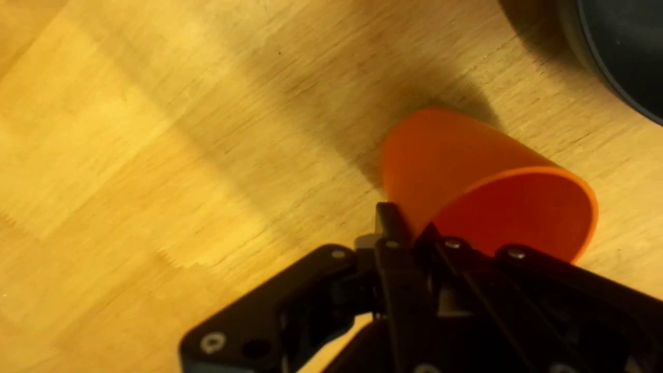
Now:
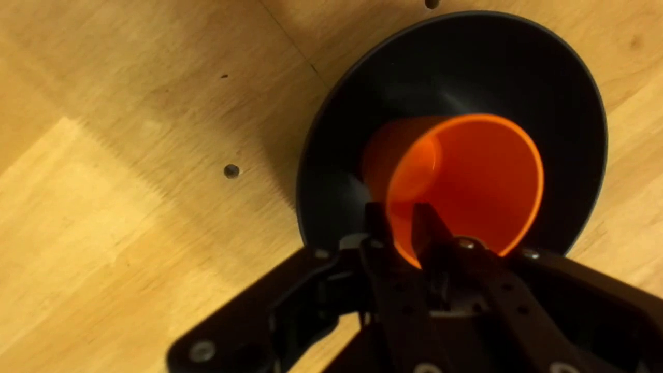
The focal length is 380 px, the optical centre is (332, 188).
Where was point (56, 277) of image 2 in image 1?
[199, 62]
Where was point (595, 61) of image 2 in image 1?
out of view
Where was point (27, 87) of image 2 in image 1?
out of view
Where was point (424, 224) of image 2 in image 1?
on the gripper
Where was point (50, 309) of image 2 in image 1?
[190, 102]
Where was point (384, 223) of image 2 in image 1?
on the gripper
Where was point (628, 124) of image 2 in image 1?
out of view
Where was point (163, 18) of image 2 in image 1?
out of view
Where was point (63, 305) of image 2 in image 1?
[204, 101]
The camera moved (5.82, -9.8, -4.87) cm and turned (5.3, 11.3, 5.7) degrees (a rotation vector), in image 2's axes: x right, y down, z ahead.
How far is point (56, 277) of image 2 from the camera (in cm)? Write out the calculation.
Same point in image 1: (199, 62)
Lens distortion: small
With the camera's turn undone = (199, 62) rotated by (-5.3, -11.3, -5.7) degrees = (101, 108)
Disparity in y = 108 − 277 = -169 px
Pixels from centre = 108 − 188 = -80 px
Depth = (focal length × move down − pixels from centre × move ahead) / disparity = (380 × (-9.8) − (-80) × (-4.87)) / (-169) = (-3724 − 389.6) / (-169) = -4113.6 / (-169) = 24.3 cm
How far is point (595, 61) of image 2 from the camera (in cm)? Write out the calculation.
Same point in image 1: out of view, so can't triangulate
Depth by eye ≈ 25.5 cm
